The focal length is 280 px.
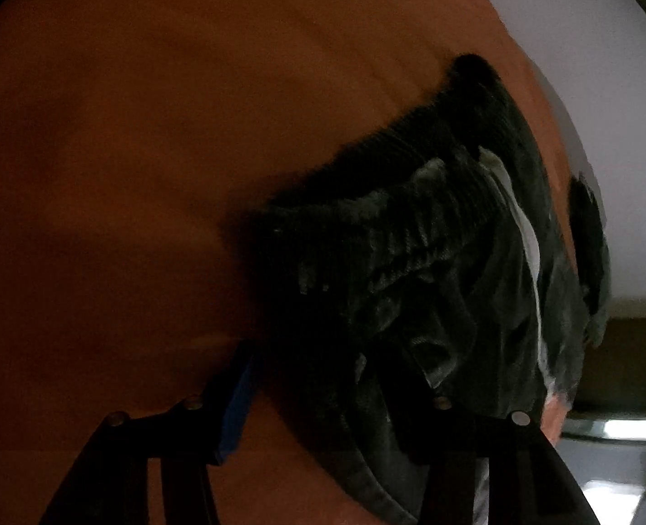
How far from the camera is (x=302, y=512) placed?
102mm

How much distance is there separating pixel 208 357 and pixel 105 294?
46 millimetres

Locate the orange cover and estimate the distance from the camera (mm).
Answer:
(140, 149), 86 mm

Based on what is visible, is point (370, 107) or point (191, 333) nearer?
point (191, 333)

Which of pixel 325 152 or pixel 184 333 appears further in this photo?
pixel 325 152

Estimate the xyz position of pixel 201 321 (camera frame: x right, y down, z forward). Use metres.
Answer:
(-0.045, 0.022, 0.096)

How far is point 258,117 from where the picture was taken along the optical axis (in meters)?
0.111

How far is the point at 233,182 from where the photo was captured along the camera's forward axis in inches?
4.16

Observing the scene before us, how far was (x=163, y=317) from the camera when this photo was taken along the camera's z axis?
0.291 ft

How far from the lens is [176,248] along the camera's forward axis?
0.093 m

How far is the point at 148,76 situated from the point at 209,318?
11.0cm

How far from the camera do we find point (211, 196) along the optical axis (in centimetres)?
10.1

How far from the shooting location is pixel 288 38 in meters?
0.118

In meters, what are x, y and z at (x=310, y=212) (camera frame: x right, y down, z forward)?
(-0.005, -0.019, 0.106)

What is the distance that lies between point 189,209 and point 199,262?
0.021 metres

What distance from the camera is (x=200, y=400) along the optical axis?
72 millimetres

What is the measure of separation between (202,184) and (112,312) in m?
0.060
